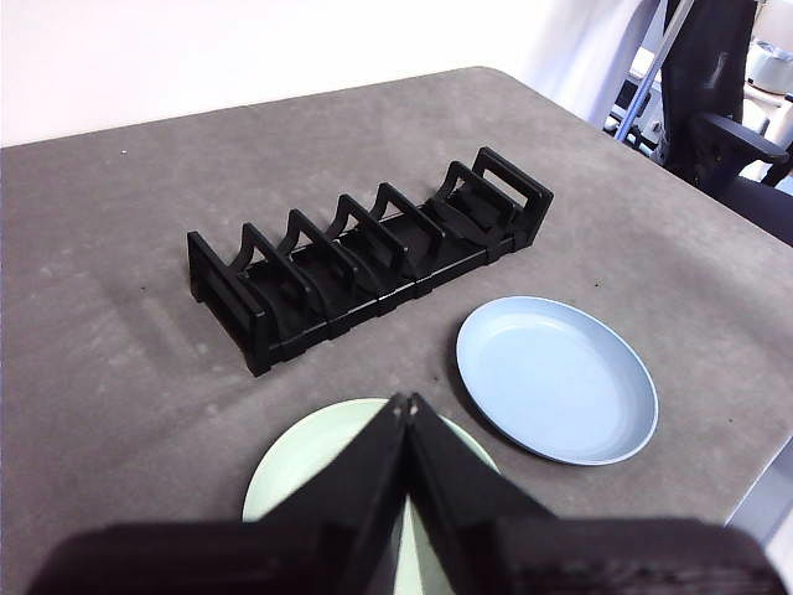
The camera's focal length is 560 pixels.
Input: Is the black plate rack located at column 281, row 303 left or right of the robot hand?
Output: left
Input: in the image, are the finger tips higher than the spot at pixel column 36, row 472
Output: yes
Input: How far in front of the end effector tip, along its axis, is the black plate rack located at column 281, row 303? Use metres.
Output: 0.375 m
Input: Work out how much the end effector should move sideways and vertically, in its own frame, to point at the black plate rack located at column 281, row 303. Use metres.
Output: 0.116 m to the left / 0.116 m down
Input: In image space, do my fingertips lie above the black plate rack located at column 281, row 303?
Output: no
